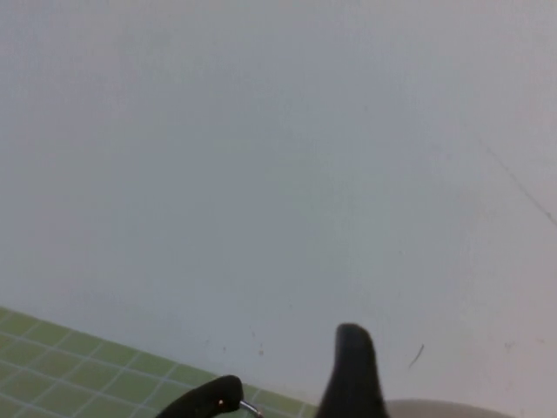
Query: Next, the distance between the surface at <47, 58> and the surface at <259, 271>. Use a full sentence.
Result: The surface at <259, 271> lies at a distance from the surface at <47, 58> of about 26.5 cm.
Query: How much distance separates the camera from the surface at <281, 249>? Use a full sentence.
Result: The image puts the surface at <281, 249> at a depth of 45.2 cm.
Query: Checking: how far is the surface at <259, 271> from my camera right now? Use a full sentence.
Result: The range from the camera to the surface at <259, 271> is 47.2 cm.
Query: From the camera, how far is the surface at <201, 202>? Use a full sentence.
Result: The z-distance from the camera to the surface at <201, 202> is 46.5 cm.
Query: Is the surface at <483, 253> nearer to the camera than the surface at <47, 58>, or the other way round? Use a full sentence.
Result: When the surface at <47, 58> and the surface at <483, 253> are compared by distance to the camera, the closer is the surface at <483, 253>.
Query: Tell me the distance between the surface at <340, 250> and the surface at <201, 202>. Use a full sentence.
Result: The straight-line distance between the surface at <340, 250> and the surface at <201, 202> is 13.1 cm.
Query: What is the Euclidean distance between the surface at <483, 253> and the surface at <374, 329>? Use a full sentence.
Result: The distance separating the surface at <483, 253> and the surface at <374, 329> is roughly 11.5 cm.
